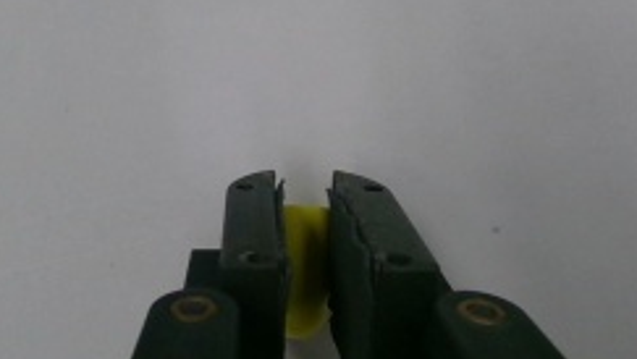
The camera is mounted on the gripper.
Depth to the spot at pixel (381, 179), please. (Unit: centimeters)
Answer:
Roughly 12.4 cm.
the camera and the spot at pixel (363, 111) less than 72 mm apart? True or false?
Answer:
False
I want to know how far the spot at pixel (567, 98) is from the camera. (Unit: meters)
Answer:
The depth is 0.129 m.
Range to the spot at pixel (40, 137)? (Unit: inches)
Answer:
Close to 4.9 in.
